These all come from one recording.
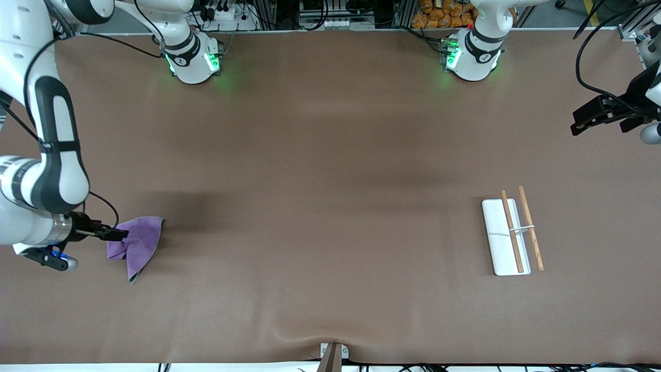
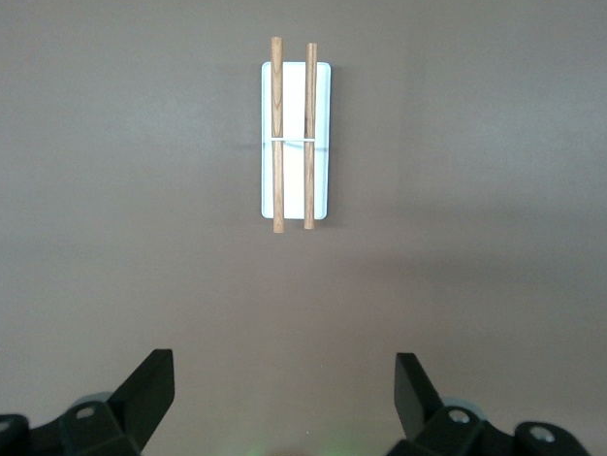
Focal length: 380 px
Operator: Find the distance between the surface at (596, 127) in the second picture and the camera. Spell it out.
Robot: five hundred seventy-two millimetres
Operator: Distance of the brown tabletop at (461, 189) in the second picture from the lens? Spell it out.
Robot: five hundred ninety-nine millimetres
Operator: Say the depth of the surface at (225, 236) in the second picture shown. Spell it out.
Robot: six hundred twenty-nine millimetres
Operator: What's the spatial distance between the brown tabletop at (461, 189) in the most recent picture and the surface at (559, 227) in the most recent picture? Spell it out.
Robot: one hundred seventy-three millimetres
